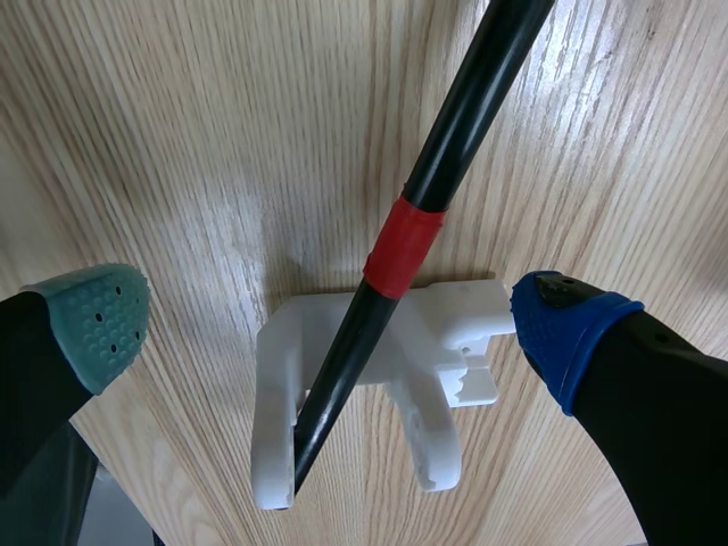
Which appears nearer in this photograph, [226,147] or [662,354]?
[662,354]

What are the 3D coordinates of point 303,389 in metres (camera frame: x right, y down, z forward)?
(-0.022, 0.038, 0.142)

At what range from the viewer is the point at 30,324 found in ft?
0.25

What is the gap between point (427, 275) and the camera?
154 millimetres

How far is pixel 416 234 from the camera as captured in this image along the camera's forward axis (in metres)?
0.10

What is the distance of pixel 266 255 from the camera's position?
0.14 meters

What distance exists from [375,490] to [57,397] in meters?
0.21

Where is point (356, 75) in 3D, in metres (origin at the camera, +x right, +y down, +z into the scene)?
(-0.004, -0.048, 0.109)

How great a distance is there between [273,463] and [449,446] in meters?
0.05

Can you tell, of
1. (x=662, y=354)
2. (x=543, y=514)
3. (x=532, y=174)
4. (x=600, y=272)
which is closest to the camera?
(x=662, y=354)

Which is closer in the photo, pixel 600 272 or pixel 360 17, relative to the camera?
pixel 360 17

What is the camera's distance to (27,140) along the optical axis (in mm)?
109

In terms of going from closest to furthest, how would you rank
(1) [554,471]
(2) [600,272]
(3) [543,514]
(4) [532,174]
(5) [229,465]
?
(4) [532,174] < (2) [600,272] < (5) [229,465] < (1) [554,471] < (3) [543,514]

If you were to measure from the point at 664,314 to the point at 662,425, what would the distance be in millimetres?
139

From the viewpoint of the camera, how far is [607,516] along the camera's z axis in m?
0.33

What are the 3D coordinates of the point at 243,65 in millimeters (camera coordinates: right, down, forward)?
(-30, -48, 104)

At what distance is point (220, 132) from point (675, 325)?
7.60 inches

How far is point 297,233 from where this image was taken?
0.14m

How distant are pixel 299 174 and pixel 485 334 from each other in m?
0.07

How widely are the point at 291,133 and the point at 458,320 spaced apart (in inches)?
2.94

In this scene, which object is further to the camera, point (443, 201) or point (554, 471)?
point (554, 471)

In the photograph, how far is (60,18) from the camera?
0.308 ft

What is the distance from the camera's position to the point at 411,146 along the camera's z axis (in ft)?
0.40
